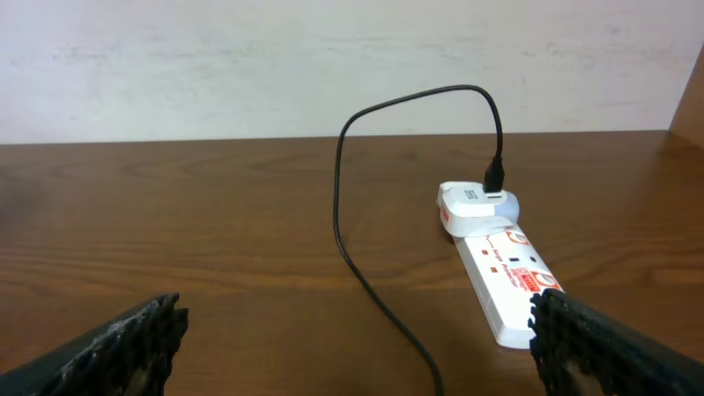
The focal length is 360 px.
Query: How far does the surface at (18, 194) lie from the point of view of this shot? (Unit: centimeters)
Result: 48.4 cm
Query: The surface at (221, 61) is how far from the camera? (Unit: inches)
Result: 21.6 in
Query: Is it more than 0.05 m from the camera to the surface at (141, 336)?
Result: yes
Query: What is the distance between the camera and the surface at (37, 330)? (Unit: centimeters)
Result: 29.1 cm
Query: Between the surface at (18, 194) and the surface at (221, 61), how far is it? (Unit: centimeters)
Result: 33.5 cm
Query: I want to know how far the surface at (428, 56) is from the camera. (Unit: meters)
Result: 0.548 m
